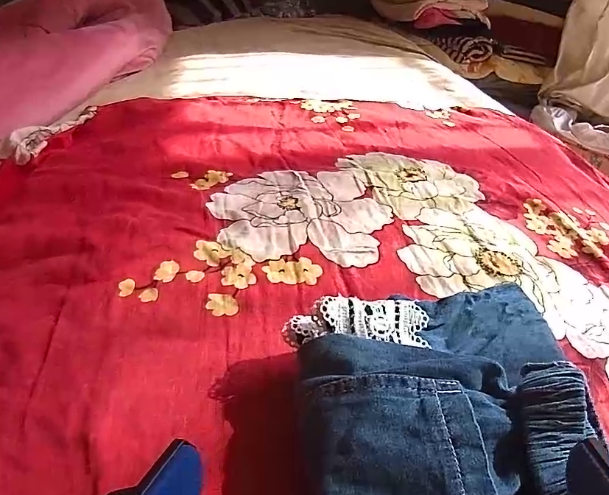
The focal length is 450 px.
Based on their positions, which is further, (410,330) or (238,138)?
(238,138)

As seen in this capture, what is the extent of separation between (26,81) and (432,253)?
0.648 m

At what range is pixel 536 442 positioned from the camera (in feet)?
0.557

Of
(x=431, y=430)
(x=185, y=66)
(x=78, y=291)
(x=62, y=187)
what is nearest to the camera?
(x=431, y=430)

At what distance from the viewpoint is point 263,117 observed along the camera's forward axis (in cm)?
61.6

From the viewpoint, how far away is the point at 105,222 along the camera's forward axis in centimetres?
36.7

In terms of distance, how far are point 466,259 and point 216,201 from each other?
22.6cm

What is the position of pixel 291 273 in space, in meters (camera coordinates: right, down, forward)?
(-0.010, 0.019, 0.339)

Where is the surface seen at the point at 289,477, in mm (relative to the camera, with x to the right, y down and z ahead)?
(-11, 115, 209)

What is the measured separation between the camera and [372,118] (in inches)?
25.03

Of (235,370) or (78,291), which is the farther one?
(78,291)

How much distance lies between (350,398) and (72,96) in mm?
725

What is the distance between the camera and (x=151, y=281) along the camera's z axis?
324 mm

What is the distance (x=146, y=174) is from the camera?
457 mm

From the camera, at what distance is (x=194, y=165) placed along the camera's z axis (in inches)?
18.62

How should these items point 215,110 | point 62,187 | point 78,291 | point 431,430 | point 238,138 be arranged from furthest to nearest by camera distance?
point 215,110
point 238,138
point 62,187
point 78,291
point 431,430

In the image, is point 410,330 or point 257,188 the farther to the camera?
point 257,188

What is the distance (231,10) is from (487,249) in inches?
60.24

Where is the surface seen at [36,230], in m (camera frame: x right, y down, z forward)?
(-0.236, -0.024, 0.350)

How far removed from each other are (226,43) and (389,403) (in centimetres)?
116.1

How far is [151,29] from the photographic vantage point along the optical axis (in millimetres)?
1000

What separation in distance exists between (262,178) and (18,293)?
0.834 ft

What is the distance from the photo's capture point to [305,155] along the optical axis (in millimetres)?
515
